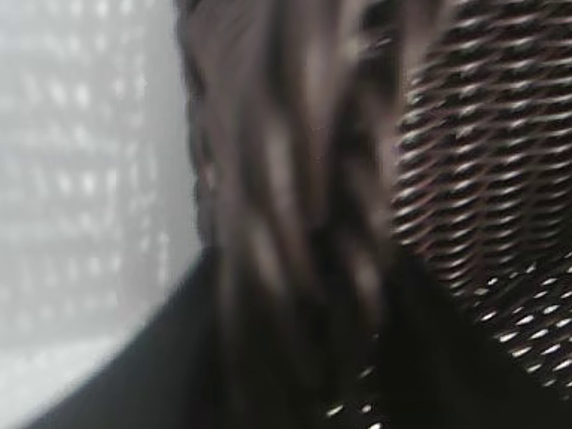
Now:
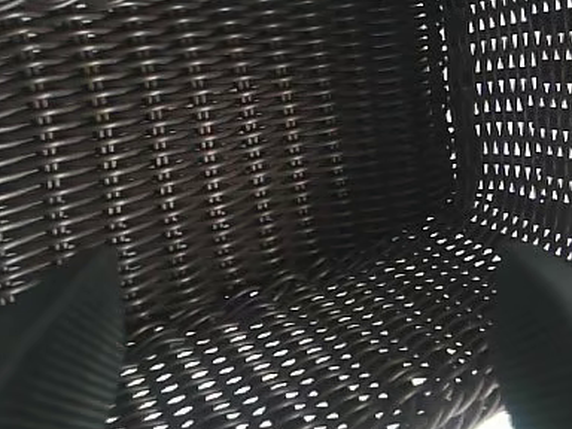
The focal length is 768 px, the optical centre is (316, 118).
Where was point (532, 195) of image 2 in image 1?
out of view
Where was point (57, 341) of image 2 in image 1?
on the gripper
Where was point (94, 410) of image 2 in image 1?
on the gripper
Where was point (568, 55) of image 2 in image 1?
out of view
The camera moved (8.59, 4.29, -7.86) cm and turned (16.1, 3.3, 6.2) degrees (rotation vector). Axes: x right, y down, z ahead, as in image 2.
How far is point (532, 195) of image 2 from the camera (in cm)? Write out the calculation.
Same point in image 1: out of view, so can't triangulate
Estimated depth ≈ 34.9 cm
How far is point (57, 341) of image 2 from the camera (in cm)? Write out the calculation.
Same point in image 1: it moves with the camera, so can't triangulate
Estimated depth ≈ 8.0 cm
